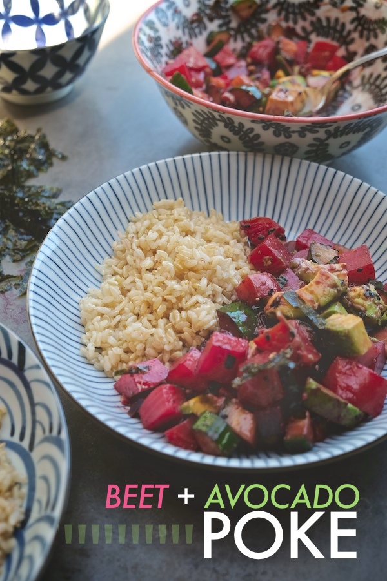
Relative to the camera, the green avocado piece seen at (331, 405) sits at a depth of 39.6 centimeters.
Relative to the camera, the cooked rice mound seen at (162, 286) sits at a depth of 46.0 centimeters.
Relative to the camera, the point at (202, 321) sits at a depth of 44.1 centimeters.
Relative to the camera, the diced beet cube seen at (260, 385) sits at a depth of 39.6 centimeters.
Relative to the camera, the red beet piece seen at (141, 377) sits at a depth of 42.3 centimeters.
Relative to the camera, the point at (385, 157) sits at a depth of 61.4 centimeters.
